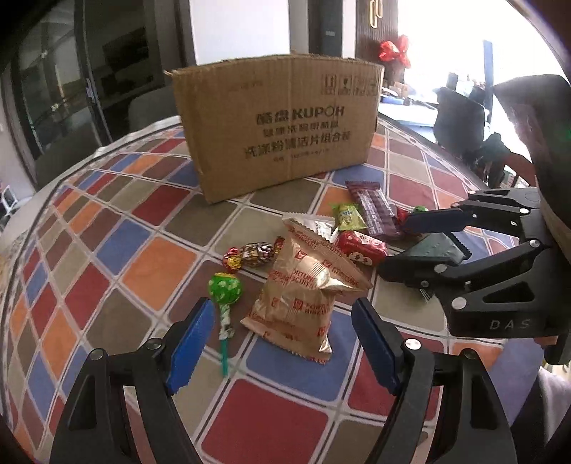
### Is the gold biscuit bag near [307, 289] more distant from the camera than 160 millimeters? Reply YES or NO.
NO

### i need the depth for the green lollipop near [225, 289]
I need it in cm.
That's 14.9 centimeters.

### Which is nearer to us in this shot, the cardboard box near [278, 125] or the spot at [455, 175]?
The cardboard box near [278, 125] is closer to the camera.

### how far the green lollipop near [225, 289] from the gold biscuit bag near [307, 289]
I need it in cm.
Just about 6.0 centimeters.

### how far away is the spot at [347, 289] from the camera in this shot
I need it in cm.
Roughly 12.3 centimeters.

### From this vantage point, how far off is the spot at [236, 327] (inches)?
About 6.0 inches from the camera.

